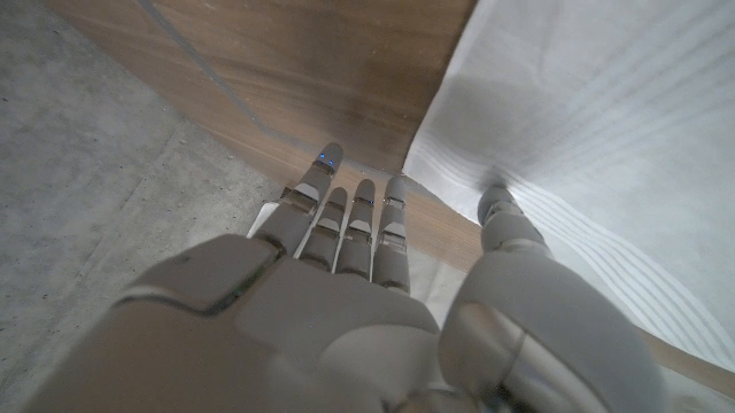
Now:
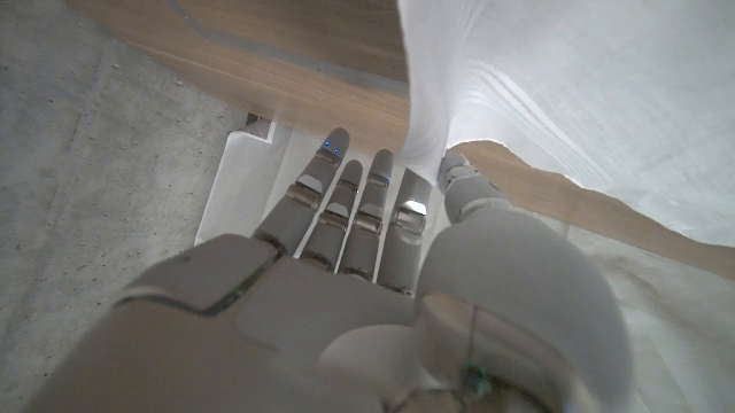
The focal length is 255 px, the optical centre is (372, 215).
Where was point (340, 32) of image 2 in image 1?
[389, 150]
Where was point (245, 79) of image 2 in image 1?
[289, 164]
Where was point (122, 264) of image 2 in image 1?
hidden
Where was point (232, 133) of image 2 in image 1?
[267, 204]
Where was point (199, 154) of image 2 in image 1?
[232, 218]
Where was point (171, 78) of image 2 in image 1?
[225, 153]
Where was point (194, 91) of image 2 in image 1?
[241, 164]
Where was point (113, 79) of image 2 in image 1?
[176, 152]
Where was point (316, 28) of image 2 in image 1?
[367, 143]
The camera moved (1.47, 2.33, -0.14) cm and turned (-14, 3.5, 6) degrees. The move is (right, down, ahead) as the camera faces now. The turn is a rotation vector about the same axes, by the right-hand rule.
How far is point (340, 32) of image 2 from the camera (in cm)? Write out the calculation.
Match in image 1: (389, 150)
Lens distortion: small, but non-square pixels can throw off triangulation
Depth ≈ 15.7 cm
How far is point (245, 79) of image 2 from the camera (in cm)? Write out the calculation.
Match in image 1: (289, 164)
Lens distortion: small, but non-square pixels can throw off triangulation
Depth ≈ 31.3 cm
